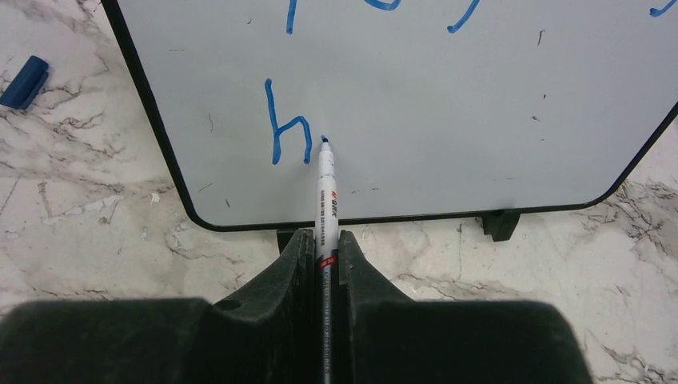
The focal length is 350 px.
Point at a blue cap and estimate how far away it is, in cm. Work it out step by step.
Location: (21, 90)
Endpoints: (9, 106), (44, 61)
Apparent size = √((44 - 9)² + (106 - 61)²) = 57 px
Real size ≈ 4.1 cm
Distance = focal length · real size / apparent size = 350 · 4.1 / 57 = 25.2 cm
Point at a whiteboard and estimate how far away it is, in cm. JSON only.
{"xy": [488, 106], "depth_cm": 18.8}
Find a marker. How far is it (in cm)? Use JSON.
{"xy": [325, 214], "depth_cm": 15.1}
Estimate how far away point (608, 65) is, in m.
0.177
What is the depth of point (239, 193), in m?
0.215
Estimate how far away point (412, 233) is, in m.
0.270
